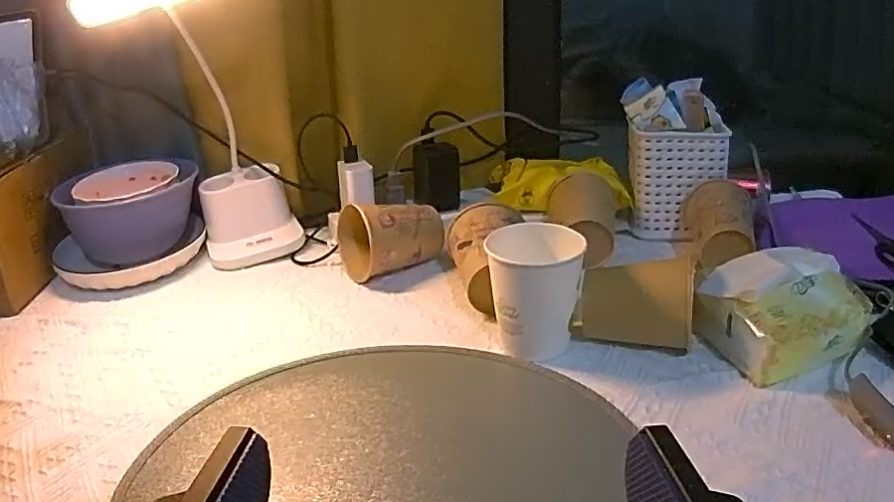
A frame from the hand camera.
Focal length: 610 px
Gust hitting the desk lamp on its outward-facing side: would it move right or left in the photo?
right
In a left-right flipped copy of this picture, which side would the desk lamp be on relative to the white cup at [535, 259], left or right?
right
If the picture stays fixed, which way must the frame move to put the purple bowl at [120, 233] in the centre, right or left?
left
